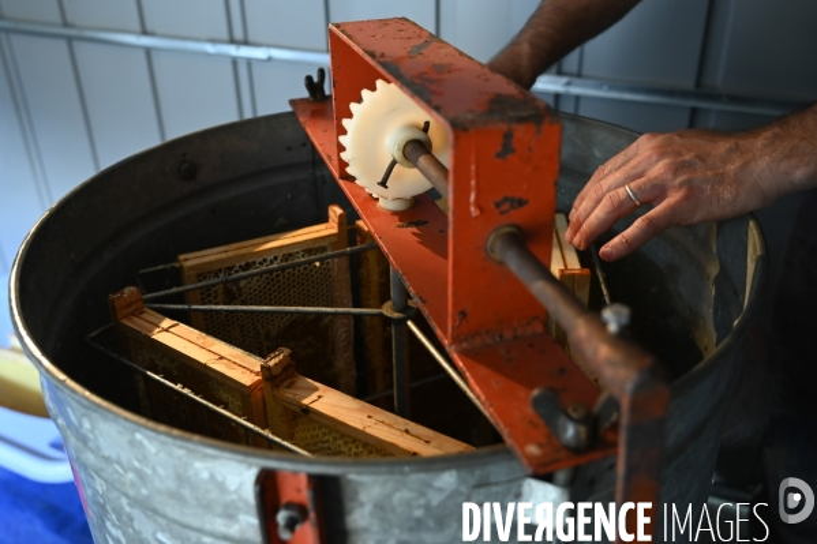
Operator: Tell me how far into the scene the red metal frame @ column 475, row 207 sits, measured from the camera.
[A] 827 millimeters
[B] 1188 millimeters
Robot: [A]
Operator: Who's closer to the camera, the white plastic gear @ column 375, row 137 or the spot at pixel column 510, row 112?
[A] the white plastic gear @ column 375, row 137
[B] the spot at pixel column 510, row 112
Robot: [B]
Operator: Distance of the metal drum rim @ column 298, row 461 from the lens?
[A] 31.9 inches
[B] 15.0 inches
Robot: [A]
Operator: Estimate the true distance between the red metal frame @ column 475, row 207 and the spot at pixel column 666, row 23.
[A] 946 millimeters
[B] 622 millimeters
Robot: [B]
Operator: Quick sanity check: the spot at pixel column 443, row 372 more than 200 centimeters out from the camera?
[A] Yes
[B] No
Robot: [B]
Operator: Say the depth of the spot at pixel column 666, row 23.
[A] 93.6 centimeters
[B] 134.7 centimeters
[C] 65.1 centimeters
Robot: [B]
